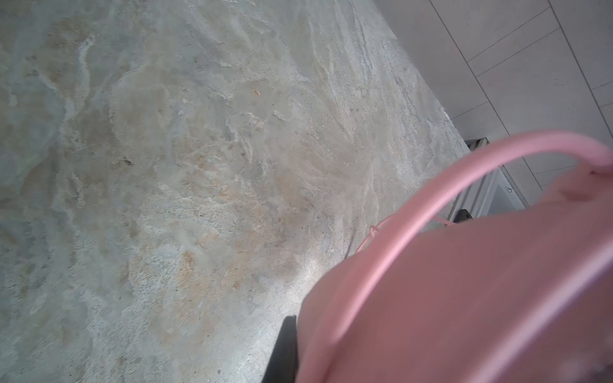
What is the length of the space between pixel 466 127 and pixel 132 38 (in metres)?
0.685

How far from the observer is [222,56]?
286 millimetres

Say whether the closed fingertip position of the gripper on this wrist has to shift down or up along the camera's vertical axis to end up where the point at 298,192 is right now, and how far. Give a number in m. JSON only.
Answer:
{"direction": "up", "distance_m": 0.065}

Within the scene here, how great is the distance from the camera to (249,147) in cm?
28.6

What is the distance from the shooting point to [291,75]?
0.327 metres

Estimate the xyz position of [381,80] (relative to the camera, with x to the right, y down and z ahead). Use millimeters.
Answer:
(162, -220, 409)

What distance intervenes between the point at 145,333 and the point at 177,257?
0.074 m

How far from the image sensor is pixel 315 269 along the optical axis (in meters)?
0.304

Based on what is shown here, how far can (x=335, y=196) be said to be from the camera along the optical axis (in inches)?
13.13

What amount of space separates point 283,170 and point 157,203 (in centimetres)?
15.5

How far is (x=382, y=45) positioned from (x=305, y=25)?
0.563 feet

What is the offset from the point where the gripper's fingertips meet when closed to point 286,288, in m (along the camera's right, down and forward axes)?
(-0.011, 0.054, 0.189)

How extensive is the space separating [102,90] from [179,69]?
0.272 feet

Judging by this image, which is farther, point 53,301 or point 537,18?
point 537,18

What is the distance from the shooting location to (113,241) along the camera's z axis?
0.217 meters

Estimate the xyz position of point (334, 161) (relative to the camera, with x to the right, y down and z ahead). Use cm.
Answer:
(6.0, -6.2, 34.0)

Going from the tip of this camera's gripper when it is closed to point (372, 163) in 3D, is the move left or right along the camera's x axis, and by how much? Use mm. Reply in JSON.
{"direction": "right", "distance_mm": 135}

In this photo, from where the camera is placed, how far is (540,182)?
0.523 m

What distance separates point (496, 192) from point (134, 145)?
72.1 centimetres

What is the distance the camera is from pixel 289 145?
311mm

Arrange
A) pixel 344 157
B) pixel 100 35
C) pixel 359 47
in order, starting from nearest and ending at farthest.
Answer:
pixel 100 35, pixel 344 157, pixel 359 47

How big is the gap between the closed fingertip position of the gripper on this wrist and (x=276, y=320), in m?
0.201

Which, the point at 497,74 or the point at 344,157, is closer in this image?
the point at 344,157

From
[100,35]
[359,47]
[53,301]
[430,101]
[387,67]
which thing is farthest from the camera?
[430,101]

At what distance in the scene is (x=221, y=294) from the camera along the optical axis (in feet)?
0.822

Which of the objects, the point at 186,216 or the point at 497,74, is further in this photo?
the point at 497,74

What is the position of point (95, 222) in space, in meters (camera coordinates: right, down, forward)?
(-0.199, 0.017, 0.213)
